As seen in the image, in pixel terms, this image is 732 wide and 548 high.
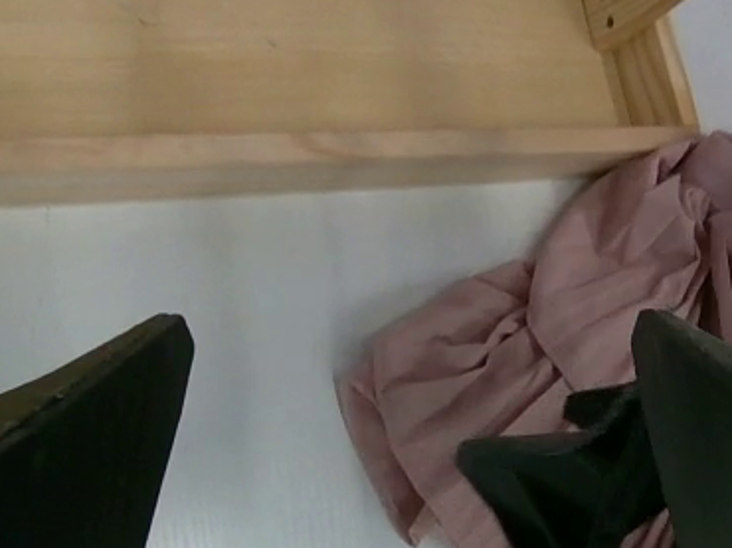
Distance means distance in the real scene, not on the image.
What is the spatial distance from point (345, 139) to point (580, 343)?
0.585ft

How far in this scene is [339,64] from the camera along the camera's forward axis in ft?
1.553

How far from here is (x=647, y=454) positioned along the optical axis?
0.236 m

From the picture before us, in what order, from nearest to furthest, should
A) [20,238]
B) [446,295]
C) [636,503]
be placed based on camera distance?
[636,503]
[20,238]
[446,295]

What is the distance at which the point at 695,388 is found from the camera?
11.4 centimetres

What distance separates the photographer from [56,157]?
35.8 centimetres

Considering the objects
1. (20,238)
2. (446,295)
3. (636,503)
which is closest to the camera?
(636,503)

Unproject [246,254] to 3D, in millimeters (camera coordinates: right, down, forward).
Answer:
(-66, -12, 430)

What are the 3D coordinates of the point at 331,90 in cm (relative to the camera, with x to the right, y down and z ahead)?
(-2.1, -11.3, 46.8)

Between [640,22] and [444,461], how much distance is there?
33.1cm

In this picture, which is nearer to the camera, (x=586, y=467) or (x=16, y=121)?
(x=586, y=467)

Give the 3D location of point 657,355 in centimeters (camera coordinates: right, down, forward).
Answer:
(5.1, 1.4, 13.1)

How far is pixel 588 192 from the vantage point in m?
0.503

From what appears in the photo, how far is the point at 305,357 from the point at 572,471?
198 mm

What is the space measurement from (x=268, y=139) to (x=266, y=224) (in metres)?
0.059

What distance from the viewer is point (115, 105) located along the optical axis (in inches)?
16.52

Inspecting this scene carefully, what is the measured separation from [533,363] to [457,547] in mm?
109

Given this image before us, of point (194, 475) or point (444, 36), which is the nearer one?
point (194, 475)

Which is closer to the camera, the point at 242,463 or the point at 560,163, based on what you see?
the point at 242,463

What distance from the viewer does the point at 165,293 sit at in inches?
16.12

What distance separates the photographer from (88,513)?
0.107 metres

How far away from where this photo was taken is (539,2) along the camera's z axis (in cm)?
54.3

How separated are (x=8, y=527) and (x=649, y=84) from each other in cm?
52.4
